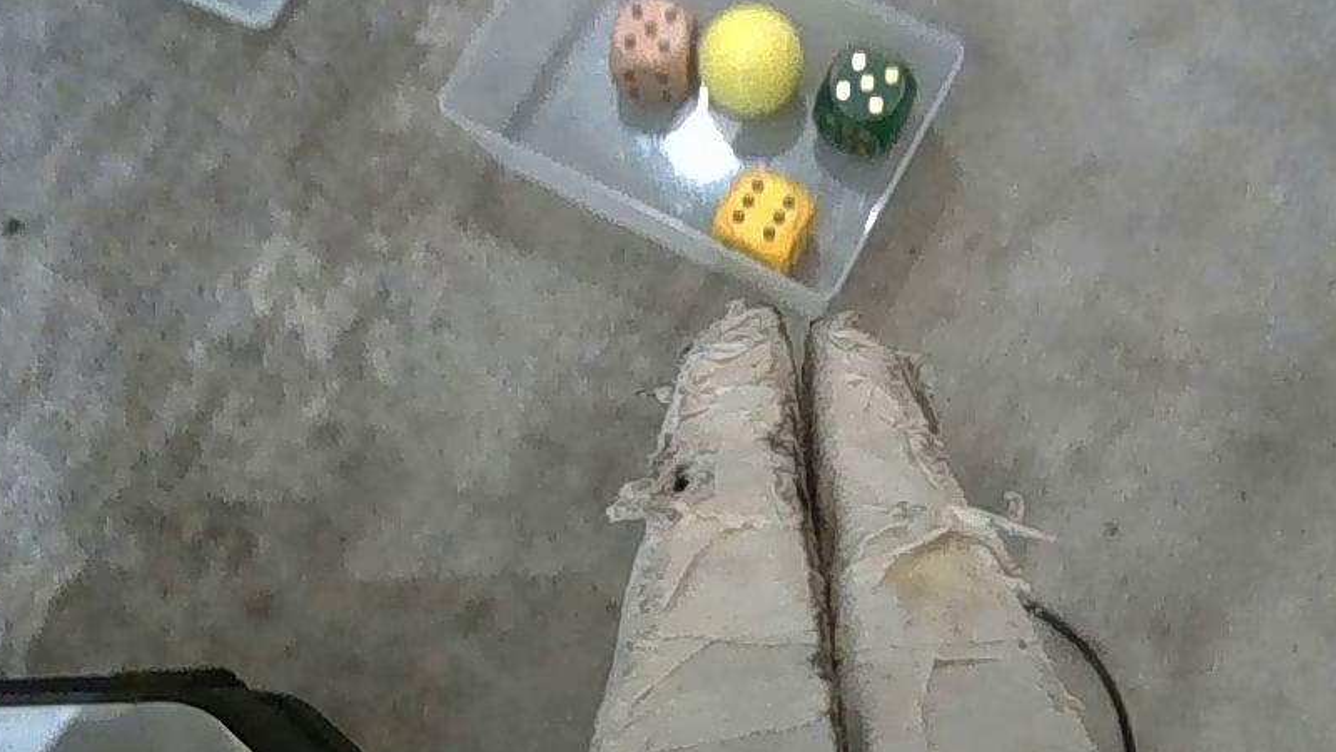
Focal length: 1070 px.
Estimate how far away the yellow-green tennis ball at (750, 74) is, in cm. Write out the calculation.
Physical span ≈ 6.7 cm
Endpoints: (750, 4), (750, 117)
Span in the image = 117 − 4 = 113 px
Depth = focal length × physical span / span in the image = 1070 × 6.7 / 113 = 63.4 cm
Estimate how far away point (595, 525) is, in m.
0.655
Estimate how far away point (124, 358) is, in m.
0.696
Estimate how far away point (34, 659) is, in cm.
66.2
